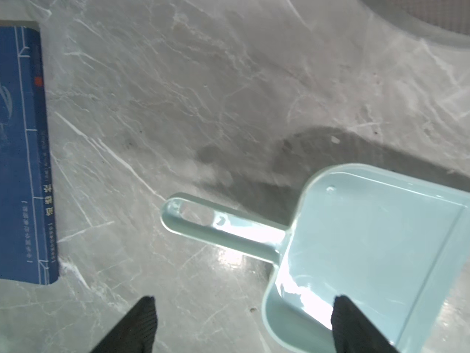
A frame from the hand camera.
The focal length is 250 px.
After a left-right flip of the image, is the dustpan to the right or left of the handle? left
With pixel x growing to the right, is the x of the handle minus the x of the dustpan negative or positive? negative
